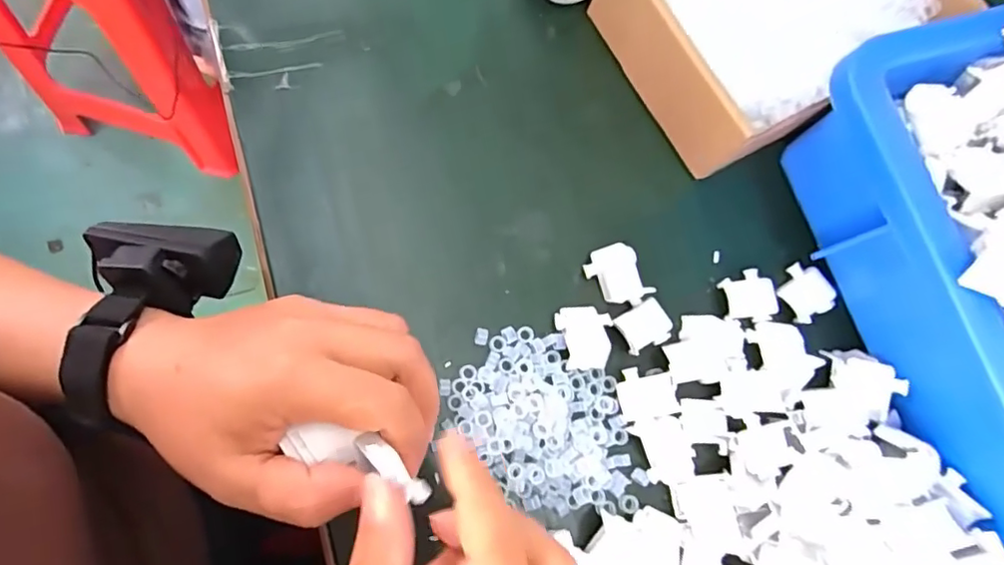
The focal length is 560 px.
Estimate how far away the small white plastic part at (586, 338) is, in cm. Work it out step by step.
Endpoints: (582, 306), (582, 370)
Physical span ≈ 3.5 cm
Apparent span = 370 − 306 = 64 px
Depth = focal length × physical span / apparent span = 560 × 3.5 / 64 = 30.6 cm
